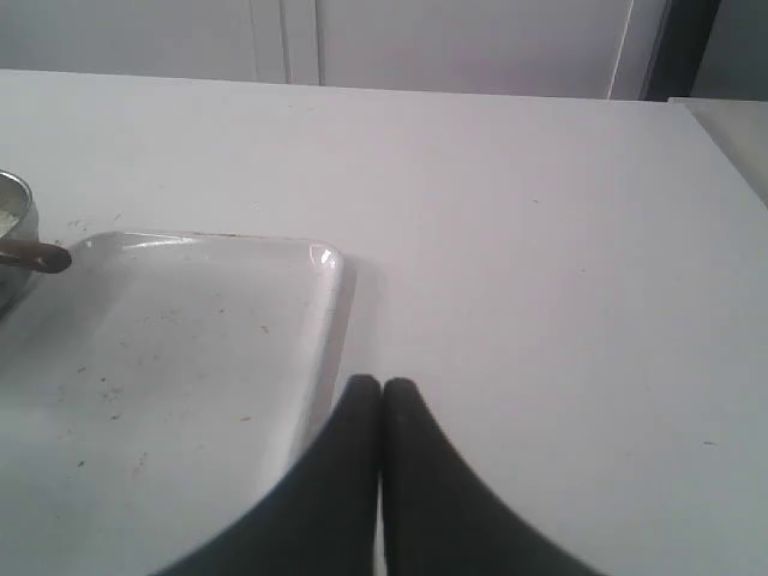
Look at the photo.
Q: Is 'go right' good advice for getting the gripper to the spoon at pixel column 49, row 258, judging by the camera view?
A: no
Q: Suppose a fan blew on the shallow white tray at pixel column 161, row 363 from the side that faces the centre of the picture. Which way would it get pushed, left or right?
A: left
